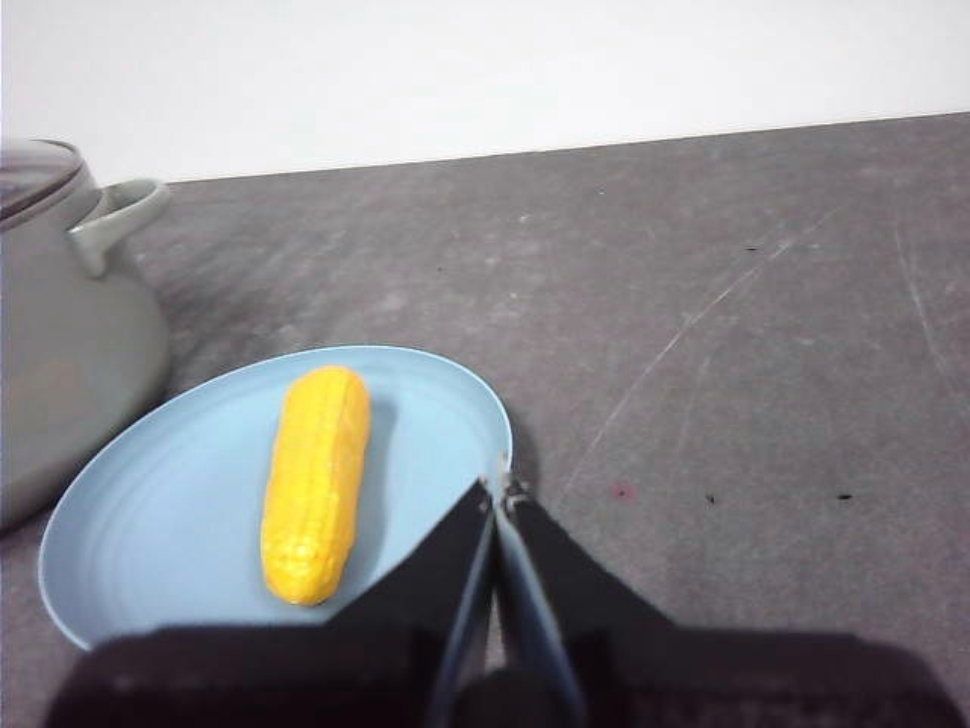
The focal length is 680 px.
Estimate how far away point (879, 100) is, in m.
0.676
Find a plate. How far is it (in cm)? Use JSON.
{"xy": [149, 545], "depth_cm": 29.6}
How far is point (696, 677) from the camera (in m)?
0.053
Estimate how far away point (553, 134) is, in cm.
73.7
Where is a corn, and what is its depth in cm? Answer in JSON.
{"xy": [325, 417], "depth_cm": 30.4}
